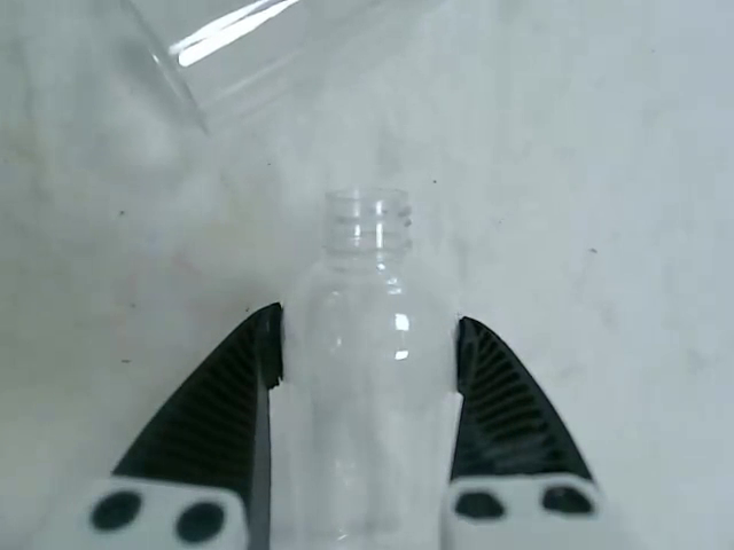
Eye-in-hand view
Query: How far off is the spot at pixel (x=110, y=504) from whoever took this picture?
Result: Close to 7.4 centimeters.
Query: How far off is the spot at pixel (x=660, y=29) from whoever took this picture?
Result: Close to 20.7 centimeters.
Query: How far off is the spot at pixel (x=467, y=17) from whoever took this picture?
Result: Close to 18.9 centimeters.
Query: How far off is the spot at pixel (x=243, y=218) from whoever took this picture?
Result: Close to 16.6 centimeters.
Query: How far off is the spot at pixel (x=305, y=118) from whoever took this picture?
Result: Close to 17.4 centimeters.
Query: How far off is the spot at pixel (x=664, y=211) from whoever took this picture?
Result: Close to 19.8 centimeters.
